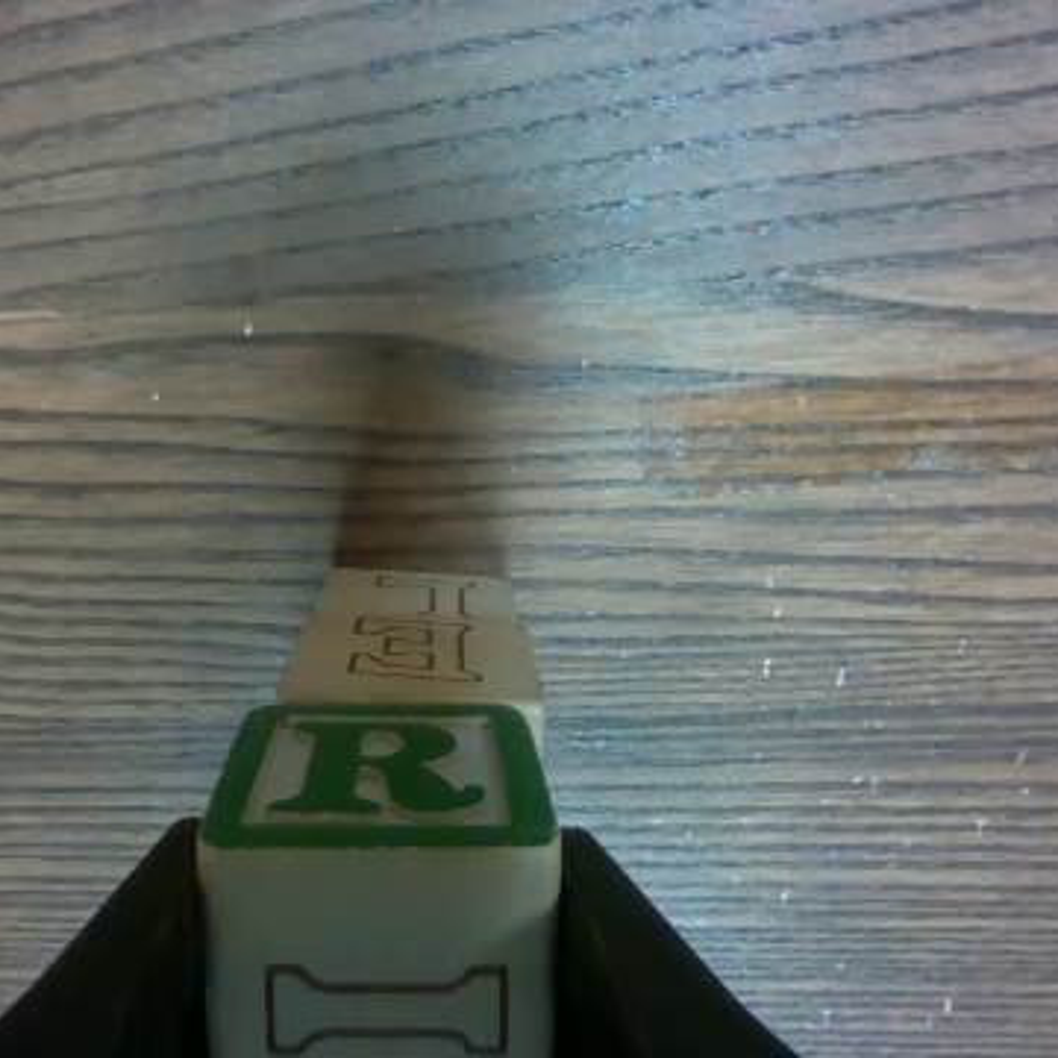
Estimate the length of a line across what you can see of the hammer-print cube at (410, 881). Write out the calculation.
Real span ≈ 3.0 cm
Edges: (201, 881), (559, 881)
Span in pixels = 559 - 201 = 358 px
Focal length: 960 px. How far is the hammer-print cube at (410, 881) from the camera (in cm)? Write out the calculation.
Distance from the camera = focal length * real span / span in pixels = 960 * 3.0 / 358 = 8.0 cm
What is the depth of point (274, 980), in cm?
8.0
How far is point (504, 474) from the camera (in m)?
0.159
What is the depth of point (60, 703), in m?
0.171
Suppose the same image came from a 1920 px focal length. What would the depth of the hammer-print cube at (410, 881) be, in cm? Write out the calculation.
Distance from the camera = focal length * real span / span in pixels = 1920 * 3.0 / 358 = 16.1 cm
